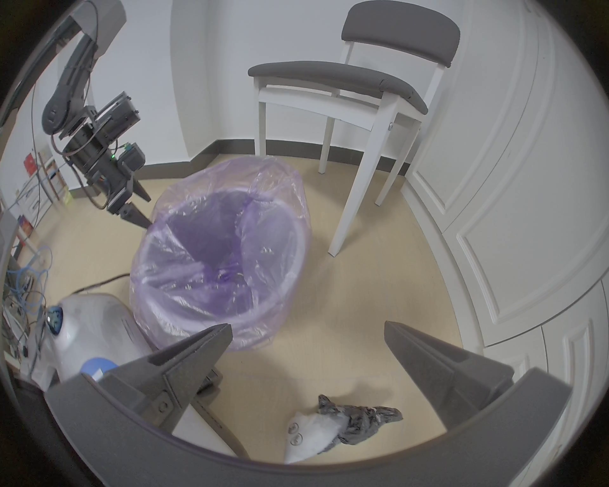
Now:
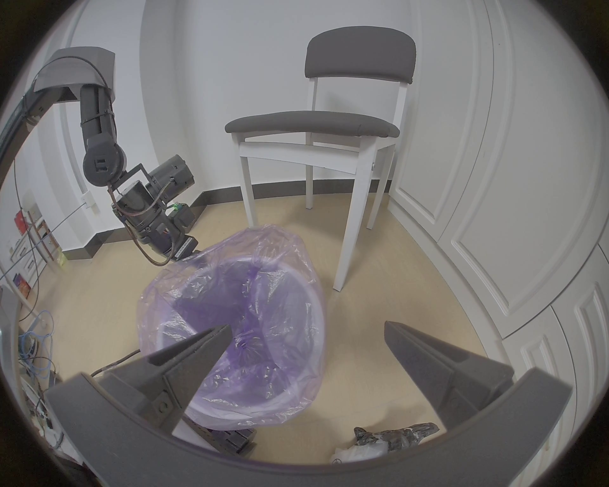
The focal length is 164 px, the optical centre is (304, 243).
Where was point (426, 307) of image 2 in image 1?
[415, 293]
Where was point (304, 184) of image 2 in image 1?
[320, 147]
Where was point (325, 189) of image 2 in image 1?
[341, 158]
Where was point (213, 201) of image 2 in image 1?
[226, 151]
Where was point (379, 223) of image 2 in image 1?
[388, 202]
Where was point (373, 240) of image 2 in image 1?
[379, 216]
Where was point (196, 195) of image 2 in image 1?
[208, 142]
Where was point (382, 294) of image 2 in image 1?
[375, 268]
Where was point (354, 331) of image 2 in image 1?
[339, 297]
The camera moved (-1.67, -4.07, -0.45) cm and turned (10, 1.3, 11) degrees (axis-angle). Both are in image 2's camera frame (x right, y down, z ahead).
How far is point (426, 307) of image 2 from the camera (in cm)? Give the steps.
In image 1: (415, 293)
Lens distortion: too large to triangulate
Depth by eye ≈ 42.2 cm
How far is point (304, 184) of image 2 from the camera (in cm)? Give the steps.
In image 1: (320, 147)
Lens distortion: too large to triangulate
Depth by eye ≈ 91.7 cm
